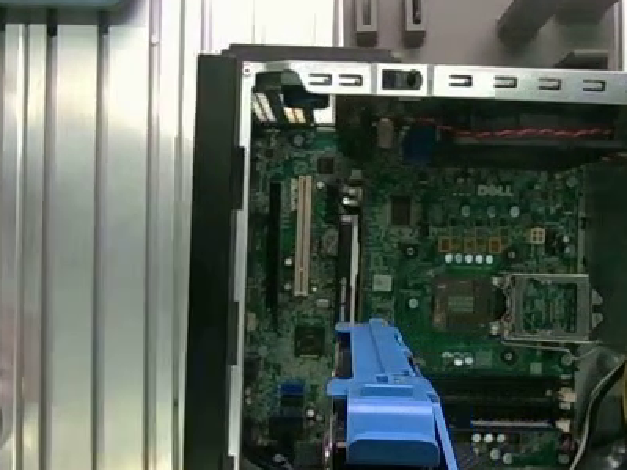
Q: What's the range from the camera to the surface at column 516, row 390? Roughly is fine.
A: About 44 centimeters.
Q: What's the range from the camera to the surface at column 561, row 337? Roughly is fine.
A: About 44 centimeters.
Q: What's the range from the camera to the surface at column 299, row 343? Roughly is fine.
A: About 45 centimeters.
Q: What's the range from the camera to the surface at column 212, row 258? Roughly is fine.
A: About 30 centimeters.
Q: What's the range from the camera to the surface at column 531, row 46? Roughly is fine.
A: About 47 centimeters.
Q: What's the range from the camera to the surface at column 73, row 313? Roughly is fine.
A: About 48 centimeters.
